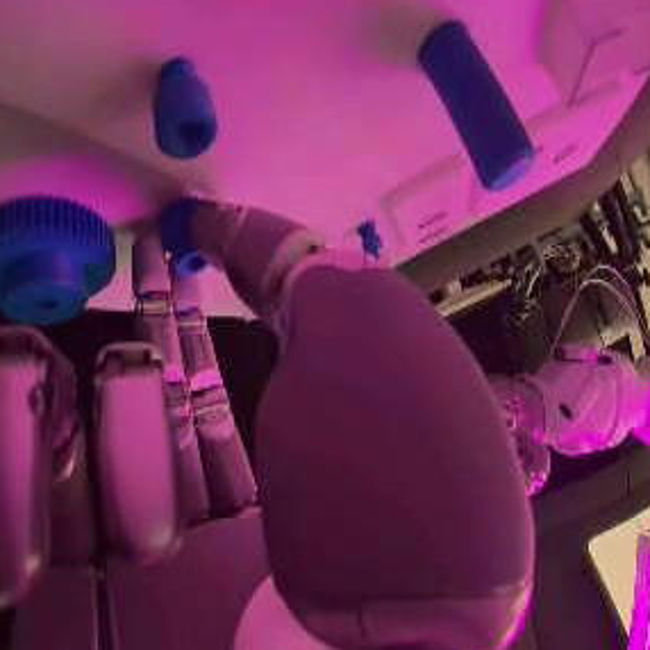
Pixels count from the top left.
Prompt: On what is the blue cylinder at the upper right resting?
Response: On a pale surface.

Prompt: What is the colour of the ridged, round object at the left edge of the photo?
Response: The ridged, round object is blue.

Prompt: Tell me if the blue knurled disc at (42, 257) is farther away than the small blue peg at (185, 226). (Y/N)
Response: N

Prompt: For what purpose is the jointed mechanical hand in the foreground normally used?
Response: It is normally used for grasping and manipulating objects.

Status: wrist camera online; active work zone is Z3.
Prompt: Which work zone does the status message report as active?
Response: The status message reports that the active work zone is Z3.

